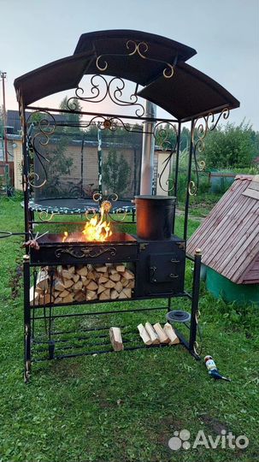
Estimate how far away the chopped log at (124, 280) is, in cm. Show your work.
Endpoints: (125, 271), (125, 287)
Actual span ≈ 12.9 cm
Apparent span = 287 - 271 = 16 px
Focal length ≈ 320 px
Depth = focal length × actual span / apparent span = 320 × 12.9 / 16 = 258.0 cm
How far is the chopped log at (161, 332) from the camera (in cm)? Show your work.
Endpoints: (156, 323), (165, 343)
Actual span ≈ 18.7 cm
Apparent span = √((165 - 156)² + (343 - 323)²) = 22 px
Depth = focal length × actual span / apparent span = 320 × 18.7 / 22 = 272.0 cm
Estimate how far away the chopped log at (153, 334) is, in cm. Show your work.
Endpoints: (146, 321), (157, 344)
Actual span ≈ 20.7 cm
Apparent span = √((157 - 146)² + (344 - 321)²) = 25 px
Depth = focal length × actual span / apparent span = 320 × 20.7 / 25 = 265.0 cm
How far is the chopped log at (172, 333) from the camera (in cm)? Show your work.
Endpoints: (166, 322), (175, 344)
Actual span ≈ 19.8 cm
Apparent span = √((175 - 166)² + (344 - 322)²) = 24 px
Depth = focal length × actual span / apparent span = 320 × 19.8 / 24 = 264.0 cm
